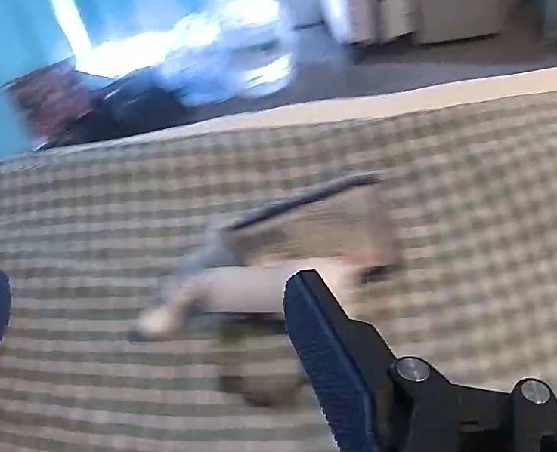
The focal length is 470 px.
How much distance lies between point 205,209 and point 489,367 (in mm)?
281

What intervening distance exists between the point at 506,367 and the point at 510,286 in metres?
0.069

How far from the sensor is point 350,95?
1.573 m

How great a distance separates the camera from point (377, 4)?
155.1cm

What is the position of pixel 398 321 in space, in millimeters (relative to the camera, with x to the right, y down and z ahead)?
(91, 72, 334)

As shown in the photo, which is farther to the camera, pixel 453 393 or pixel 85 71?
pixel 85 71

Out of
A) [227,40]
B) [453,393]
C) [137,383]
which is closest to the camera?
[453,393]

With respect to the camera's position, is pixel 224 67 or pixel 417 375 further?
pixel 224 67

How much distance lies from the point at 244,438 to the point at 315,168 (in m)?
0.242

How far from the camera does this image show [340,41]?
5.888 feet

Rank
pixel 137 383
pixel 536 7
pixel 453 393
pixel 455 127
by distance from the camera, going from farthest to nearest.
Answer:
pixel 536 7, pixel 455 127, pixel 137 383, pixel 453 393

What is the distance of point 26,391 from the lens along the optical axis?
328 mm

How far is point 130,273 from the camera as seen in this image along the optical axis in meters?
0.397

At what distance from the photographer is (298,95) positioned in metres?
1.606

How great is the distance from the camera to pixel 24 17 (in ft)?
5.067

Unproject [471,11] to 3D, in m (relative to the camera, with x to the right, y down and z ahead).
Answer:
(0.822, -0.789, 1.614)

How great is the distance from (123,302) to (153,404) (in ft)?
0.321

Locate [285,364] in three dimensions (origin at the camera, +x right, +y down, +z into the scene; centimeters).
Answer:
(0.9, 10.1, 33.2)

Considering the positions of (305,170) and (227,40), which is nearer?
(305,170)

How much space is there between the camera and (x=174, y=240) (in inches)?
16.19

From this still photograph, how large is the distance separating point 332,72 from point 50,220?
4.756 ft

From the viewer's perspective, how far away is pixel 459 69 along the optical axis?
5.230ft

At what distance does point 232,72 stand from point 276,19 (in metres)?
0.251
